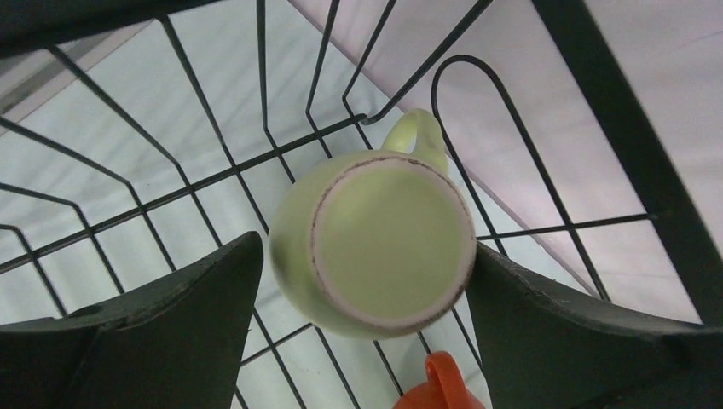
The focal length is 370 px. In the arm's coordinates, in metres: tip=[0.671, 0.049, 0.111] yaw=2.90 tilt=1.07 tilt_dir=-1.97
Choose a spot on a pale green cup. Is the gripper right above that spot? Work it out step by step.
Pale green cup: at (373, 240)
Going straight down, the gripper lands at: (359, 249)
Offset right in the picture ≈ -0.007 m (measured parallel to the ground, though from here the point appears right of the landing spot)
Offset up in the picture ≈ 0.000 m
Picture right, in the arm's axes = (cos(yaw), sin(yaw)) = (cos(2.90), sin(2.90)) = (-0.971, 0.239)
Picture up, in the arm's axes = (-sin(yaw), cos(yaw)) = (-0.239, -0.971)
Move = offset right × picture right + offset up × picture up = -0.007 × (-0.971, 0.239) + 0.000 × (-0.239, -0.971) = (0.007, -0.002) m
New position = tip + move = (0.671, 0.049) + (0.007, -0.002) = (0.678, 0.047) m
Length of the move = √(0.007² + (-0.002)²) = 0.007 m
Lined up (within 0.02 m)? 0.007 < 0.02, so yes
